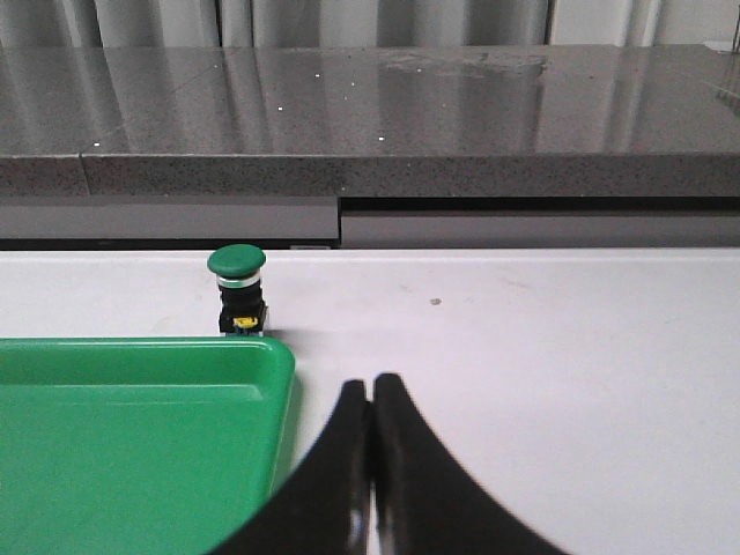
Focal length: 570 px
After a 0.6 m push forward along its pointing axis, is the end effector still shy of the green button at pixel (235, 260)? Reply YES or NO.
NO
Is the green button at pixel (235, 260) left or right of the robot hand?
left
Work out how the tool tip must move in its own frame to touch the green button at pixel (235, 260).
0.092 m to the left, 0.060 m down, 0.259 m forward
